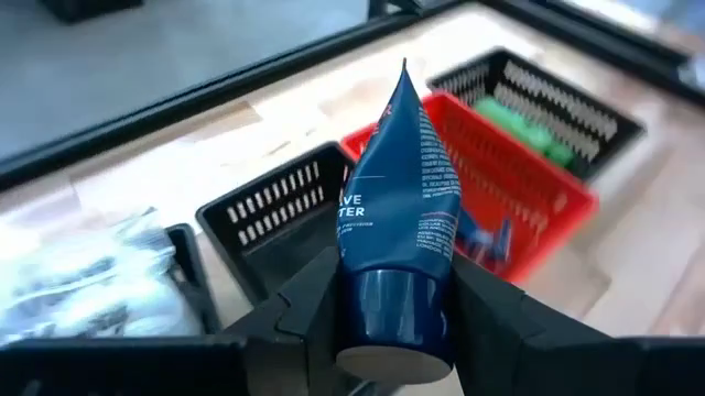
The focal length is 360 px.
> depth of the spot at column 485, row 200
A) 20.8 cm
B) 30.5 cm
B
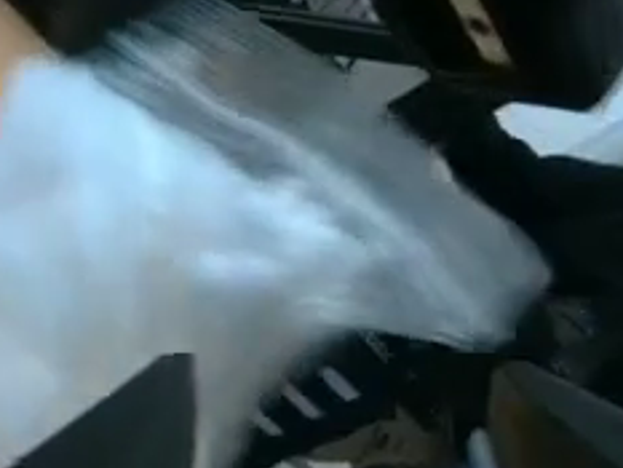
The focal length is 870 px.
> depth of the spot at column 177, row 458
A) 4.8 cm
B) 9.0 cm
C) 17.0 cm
B
